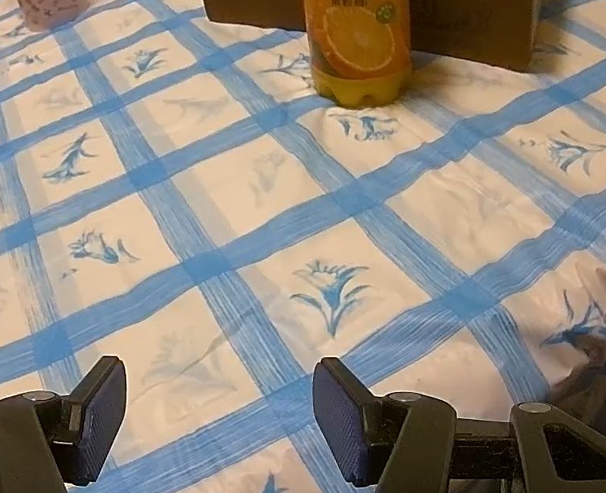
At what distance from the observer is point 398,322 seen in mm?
335

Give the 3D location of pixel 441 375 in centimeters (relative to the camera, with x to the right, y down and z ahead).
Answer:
(7.5, 6.9, 30.9)

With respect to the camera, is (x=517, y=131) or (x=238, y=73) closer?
(x=517, y=131)

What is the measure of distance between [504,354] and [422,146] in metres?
0.18

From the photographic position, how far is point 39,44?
2.094ft

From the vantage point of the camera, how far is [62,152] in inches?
18.98

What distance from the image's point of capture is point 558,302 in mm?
328

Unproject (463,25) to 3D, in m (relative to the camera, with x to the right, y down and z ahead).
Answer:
(0.146, -0.192, 0.487)

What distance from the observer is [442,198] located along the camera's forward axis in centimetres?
40.0

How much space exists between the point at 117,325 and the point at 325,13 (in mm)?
276

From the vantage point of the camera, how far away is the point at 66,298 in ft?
1.22

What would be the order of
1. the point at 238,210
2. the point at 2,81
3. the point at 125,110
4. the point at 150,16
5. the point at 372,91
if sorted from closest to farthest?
the point at 238,210, the point at 372,91, the point at 125,110, the point at 2,81, the point at 150,16

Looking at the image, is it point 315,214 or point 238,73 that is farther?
point 238,73

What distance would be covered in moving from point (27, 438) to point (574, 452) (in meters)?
0.08

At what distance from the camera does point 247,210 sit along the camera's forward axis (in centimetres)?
41.1

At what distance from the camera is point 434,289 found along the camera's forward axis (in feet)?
1.14

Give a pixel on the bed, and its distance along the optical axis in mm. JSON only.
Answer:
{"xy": [221, 235], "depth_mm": 397}

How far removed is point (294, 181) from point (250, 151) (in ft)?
0.17
